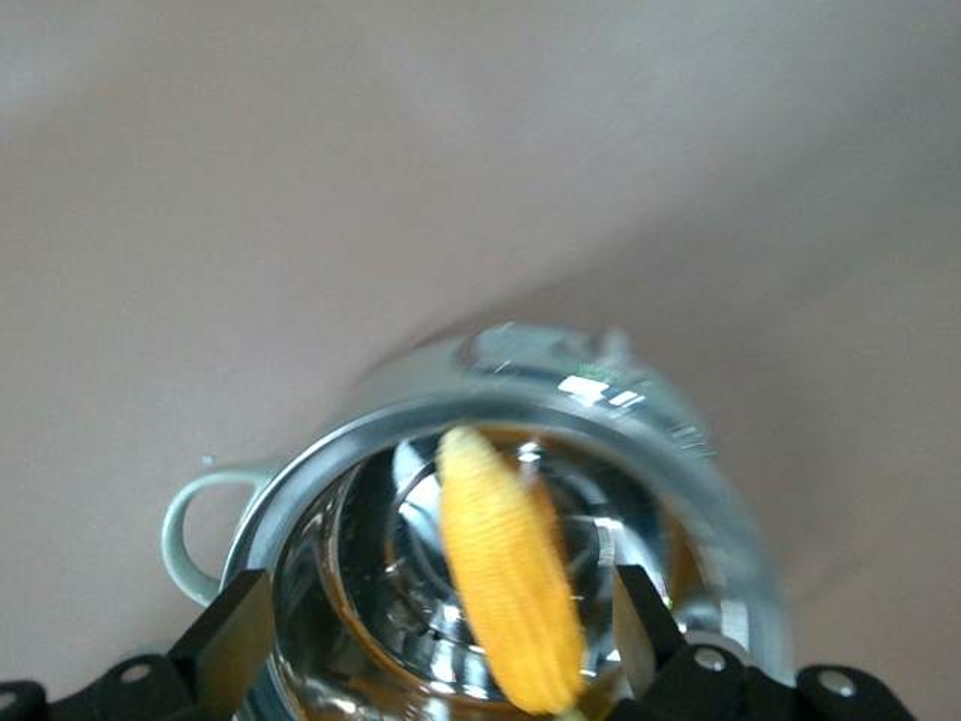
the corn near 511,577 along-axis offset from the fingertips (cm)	10
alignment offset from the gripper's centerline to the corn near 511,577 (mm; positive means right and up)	[24, -49]
